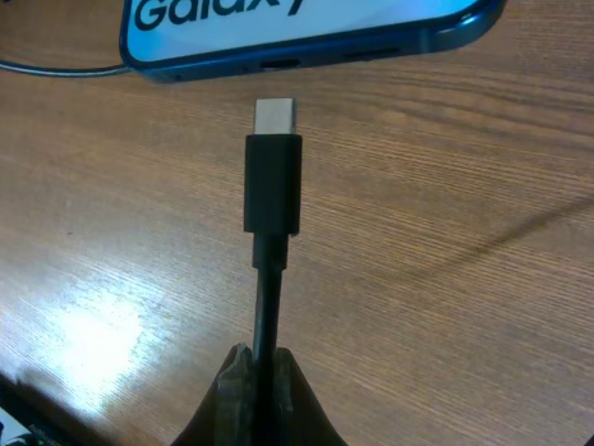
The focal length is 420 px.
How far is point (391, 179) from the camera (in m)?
0.27
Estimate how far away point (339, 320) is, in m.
0.28
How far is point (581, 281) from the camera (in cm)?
22.0
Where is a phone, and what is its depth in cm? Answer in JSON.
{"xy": [201, 31], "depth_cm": 8.4}
